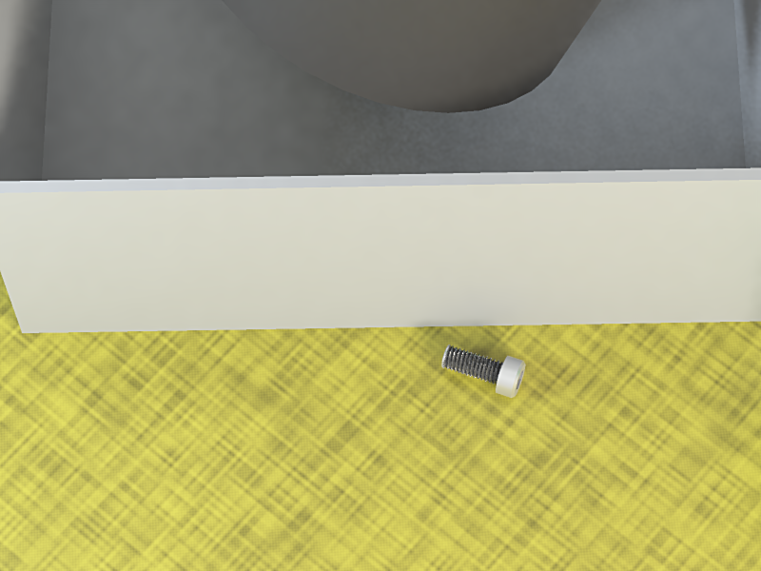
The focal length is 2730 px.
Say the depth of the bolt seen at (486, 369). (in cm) 108
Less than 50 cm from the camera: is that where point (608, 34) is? No.
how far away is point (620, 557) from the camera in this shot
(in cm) 105
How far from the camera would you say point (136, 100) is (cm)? 115
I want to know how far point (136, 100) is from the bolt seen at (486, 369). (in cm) 19
